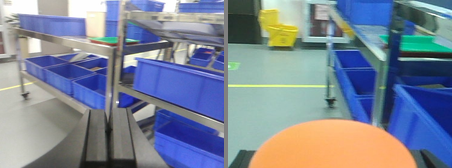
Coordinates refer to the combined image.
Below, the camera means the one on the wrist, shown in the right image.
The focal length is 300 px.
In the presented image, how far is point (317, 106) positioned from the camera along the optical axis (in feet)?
8.577

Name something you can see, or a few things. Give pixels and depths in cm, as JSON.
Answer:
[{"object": "orange capacitor", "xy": [333, 165], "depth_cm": 8.3}]

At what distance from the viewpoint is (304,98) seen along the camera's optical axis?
2.757 meters

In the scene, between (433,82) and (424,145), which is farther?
(433,82)

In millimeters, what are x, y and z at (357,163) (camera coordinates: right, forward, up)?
(5, 85, -23)

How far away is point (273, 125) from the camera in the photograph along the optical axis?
7.399ft

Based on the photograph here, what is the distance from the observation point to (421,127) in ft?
2.341

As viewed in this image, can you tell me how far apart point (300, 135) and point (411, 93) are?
2.744ft

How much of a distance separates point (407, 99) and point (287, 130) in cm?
71.4

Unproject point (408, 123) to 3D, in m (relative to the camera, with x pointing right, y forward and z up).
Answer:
(0.179, 0.785, -0.102)

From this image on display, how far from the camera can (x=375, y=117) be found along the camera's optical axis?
3.485 feet

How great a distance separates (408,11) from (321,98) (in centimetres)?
201.0

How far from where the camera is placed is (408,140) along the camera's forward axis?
776mm

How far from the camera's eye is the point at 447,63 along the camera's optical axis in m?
1.030

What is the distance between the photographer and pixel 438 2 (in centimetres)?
93.3

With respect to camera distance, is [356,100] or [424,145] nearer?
[424,145]

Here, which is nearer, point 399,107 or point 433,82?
point 399,107
